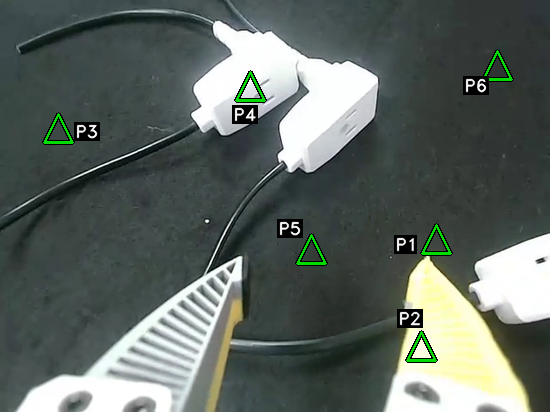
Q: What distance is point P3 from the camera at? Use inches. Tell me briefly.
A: The camera is 8.4 inches from point P3.
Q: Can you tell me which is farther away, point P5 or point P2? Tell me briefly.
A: That would be point P5.
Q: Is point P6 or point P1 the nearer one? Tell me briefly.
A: Point P1 is closest.
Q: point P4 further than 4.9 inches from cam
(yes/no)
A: yes
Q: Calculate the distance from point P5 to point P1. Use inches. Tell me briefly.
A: roughly 2.2 inches
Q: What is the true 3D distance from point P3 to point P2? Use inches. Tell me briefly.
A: Around 8.1 inches.
